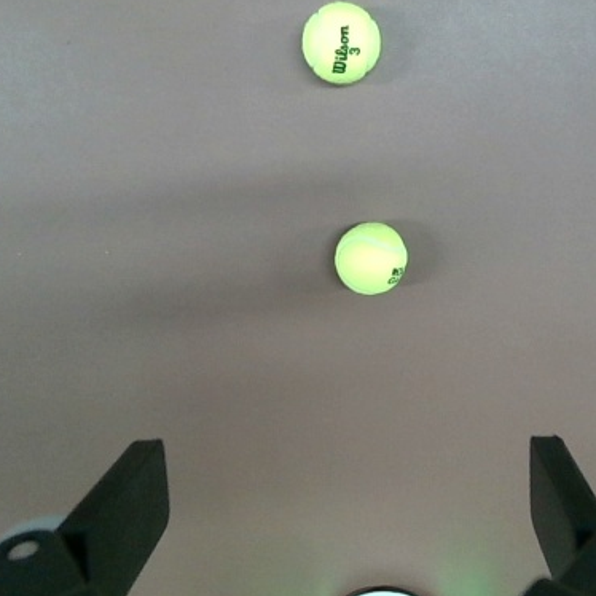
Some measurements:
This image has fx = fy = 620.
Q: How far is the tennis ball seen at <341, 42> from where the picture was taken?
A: 518 millimetres.
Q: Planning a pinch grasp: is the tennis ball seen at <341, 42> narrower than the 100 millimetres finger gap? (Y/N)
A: Y.
